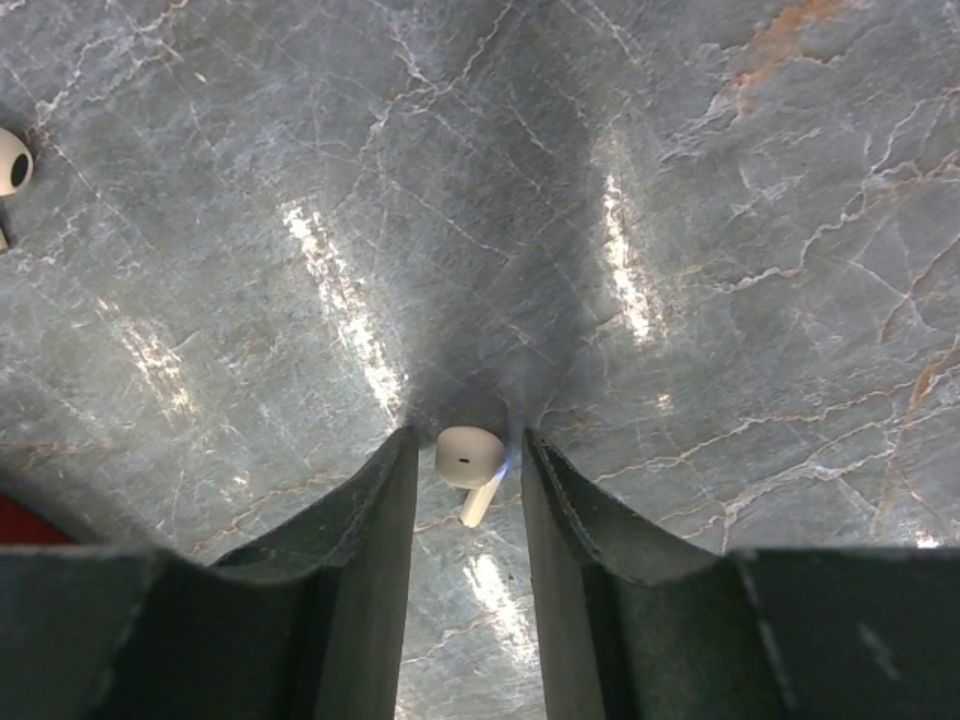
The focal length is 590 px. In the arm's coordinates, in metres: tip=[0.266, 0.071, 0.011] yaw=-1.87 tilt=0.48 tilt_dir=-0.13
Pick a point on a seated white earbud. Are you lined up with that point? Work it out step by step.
Seated white earbud: at (471, 453)
Where the gripper would land: (469, 442)
Offset right in the image ≈ 0.001 m
Offset up in the image ≈ -0.002 m
Image right, in the arm's axes = (cos(yaw), sin(yaw)) = (cos(-1.87), sin(-1.87)) = (-0.295, -0.956)
Image up, in the arm's axes = (-sin(yaw), cos(yaw)) = (0.956, -0.295)
Move = offset right × image right + offset up × image up = 0.001 × (-0.295, -0.956) + (-0.002) × (0.956, -0.295) = (-0.002, 0.000) m
Goal = tip + move = (0.266, 0.071) + (-0.002, 0.000) = (0.264, 0.071) m
Length of the move = √((-0.002)² + 0.000²) = 0.002 m
Lined up (within 0.02 m)? 0.002 < 0.02, so yes
